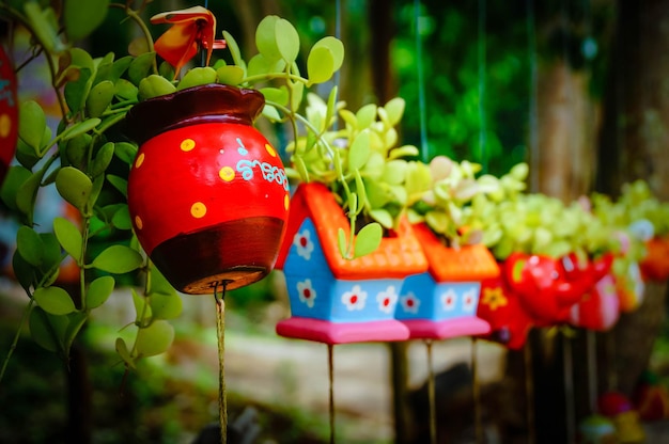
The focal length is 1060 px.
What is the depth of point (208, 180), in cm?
59.5
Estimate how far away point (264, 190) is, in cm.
61.1
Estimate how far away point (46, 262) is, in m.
0.624
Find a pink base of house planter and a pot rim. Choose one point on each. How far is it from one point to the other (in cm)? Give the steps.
Pink base of house planter: at (341, 331), depth ≈ 71.4 cm
Pot rim: at (192, 110), depth ≈ 60.6 cm
Offset across the image ≈ 16.2 cm
Depth offset = 71.4 - 60.6 = 10.8 cm
Total distance = √(offset across the image² + depth offset²) = √(16.2² + 10.8²) = 19.5 cm
